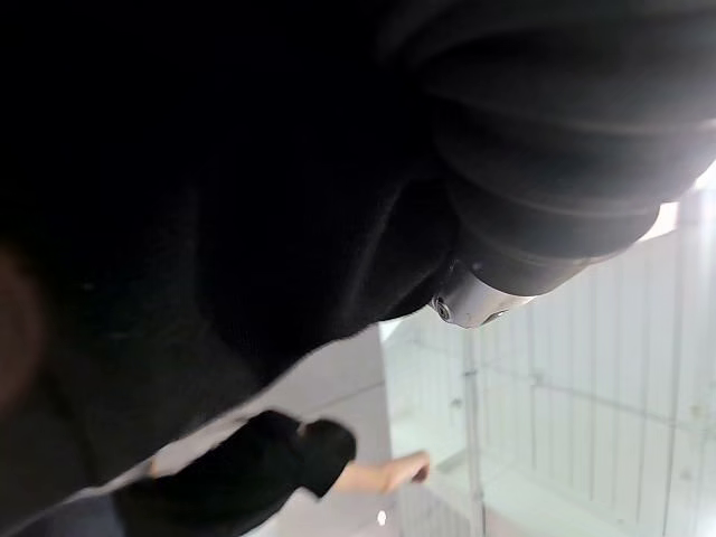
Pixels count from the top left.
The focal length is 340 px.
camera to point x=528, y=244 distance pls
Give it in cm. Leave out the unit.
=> 8.5
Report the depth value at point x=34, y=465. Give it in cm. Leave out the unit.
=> 8.9
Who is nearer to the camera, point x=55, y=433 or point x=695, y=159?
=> point x=695, y=159
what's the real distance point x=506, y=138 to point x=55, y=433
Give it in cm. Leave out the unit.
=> 13.3
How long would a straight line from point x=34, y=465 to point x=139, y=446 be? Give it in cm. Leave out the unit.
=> 2.5
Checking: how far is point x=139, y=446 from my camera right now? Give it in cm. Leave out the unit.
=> 9.9
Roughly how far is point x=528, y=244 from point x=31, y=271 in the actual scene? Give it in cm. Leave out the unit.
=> 12.3
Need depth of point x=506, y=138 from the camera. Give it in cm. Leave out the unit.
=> 6.8
